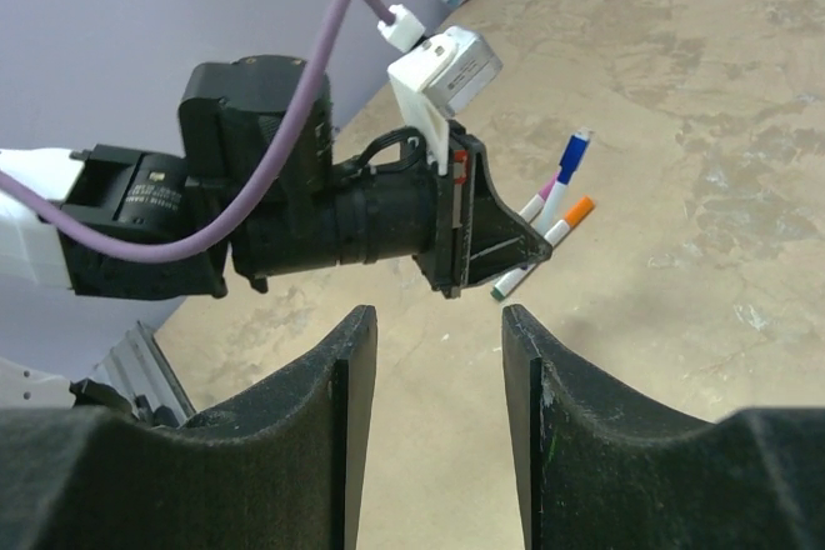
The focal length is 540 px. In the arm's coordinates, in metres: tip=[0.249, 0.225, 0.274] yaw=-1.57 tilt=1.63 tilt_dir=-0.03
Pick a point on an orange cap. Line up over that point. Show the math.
Orange cap: at (584, 205)
Spot straight below the gripper: (651, 545)
Error right in the picture ≈ 0.013 m (measured parallel to the ground, though from here the point appears left of the landing spot)
Error up in the picture ≈ 0.273 m
Picture right, in the arm's axes = (cos(yaw), sin(yaw)) = (cos(-1.57), sin(-1.57)) = (0.001, -1.000)
Picture up, in the arm's axes = (-sin(yaw), cos(yaw)) = (1.000, 0.001)
Move = error right × picture right + error up × picture up = 0.013 × (0.001, -1.000) + 0.273 × (1.000, 0.001) = (0.273, -0.013) m
Goal = tip + move = (0.249, 0.225) + (0.273, -0.013) = (0.522, 0.212) m
Distance to move = √(0.273² + (-0.013)²) = 0.273 m
Lined up to begin with (within 0.02 m)? 0.273 ≥ 0.02, so no
